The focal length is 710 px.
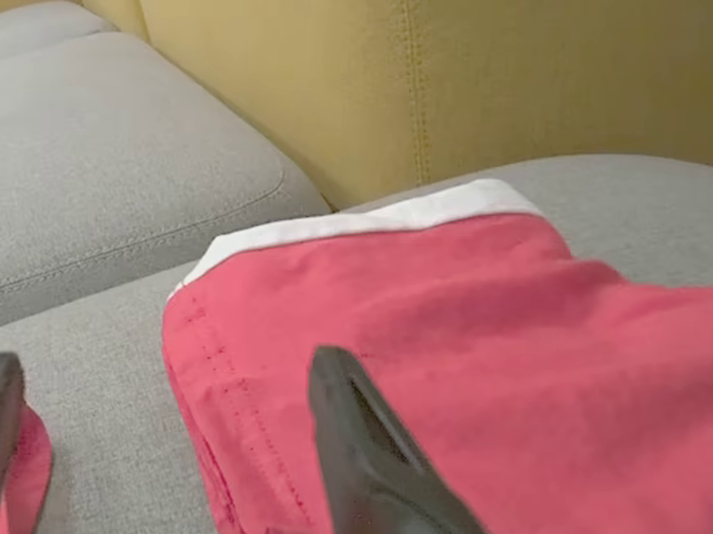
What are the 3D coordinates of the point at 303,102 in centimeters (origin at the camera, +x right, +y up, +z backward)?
(-4.9, 14.9, -66.7)

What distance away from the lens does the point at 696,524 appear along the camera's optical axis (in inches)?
6.41

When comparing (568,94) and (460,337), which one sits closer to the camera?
(460,337)

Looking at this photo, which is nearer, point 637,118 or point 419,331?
point 419,331

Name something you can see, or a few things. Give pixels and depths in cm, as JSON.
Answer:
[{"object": "folded red garment", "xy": [529, 403], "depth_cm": 18.7}]

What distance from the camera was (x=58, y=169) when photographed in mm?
582

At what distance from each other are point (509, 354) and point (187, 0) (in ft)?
3.084

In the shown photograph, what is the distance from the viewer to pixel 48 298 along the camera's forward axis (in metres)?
0.483

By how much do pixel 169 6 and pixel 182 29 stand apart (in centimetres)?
10.4

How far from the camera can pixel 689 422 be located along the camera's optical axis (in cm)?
18.6

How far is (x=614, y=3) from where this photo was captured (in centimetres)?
54.4

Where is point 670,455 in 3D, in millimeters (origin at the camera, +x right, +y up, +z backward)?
(68, -42, -178)

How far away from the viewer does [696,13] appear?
58.0cm

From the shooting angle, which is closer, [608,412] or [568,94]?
[608,412]

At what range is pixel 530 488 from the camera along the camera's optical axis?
0.169 meters

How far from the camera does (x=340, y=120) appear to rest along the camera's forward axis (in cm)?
61.1

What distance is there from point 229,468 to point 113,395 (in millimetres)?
106

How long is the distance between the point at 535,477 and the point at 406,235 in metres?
0.110
